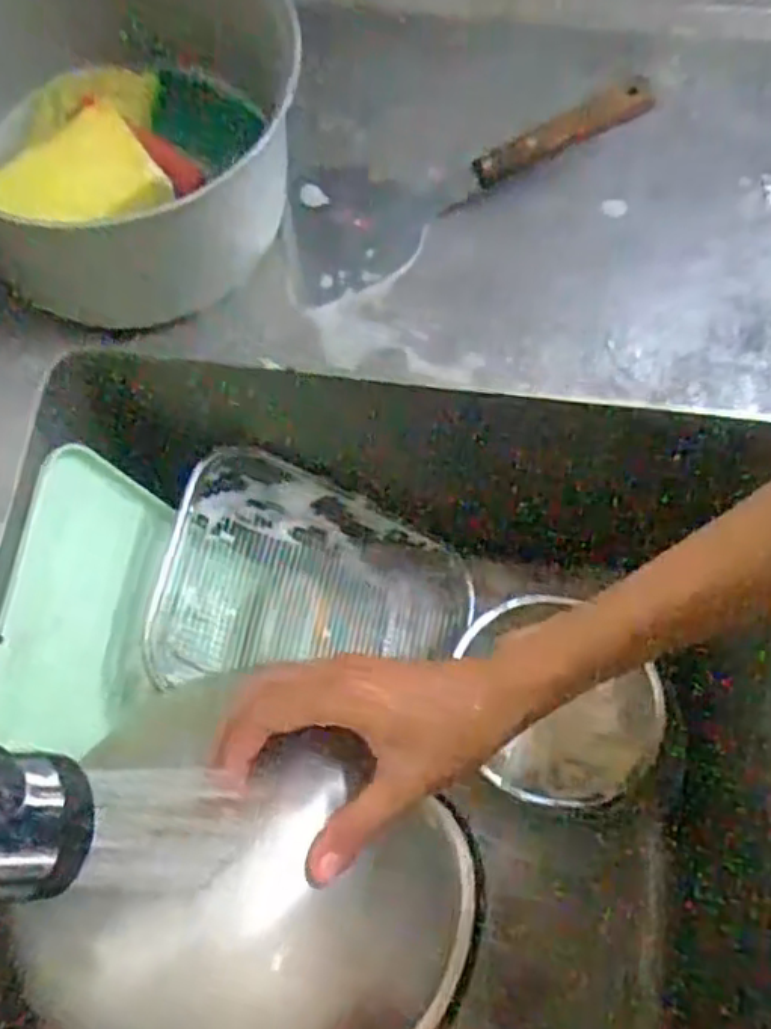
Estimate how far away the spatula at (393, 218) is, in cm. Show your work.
Edges: (290, 248), (656, 102)
True size ≈ 26.6 cm
Size in pixels = √((656 − 290)² + (248 − 102)²) = 394 px
Focal length ≈ 890 px
Depth = focal length × true size ÷ size in pixels = 890 × 26.6 ÷ 394 = 60.1 cm
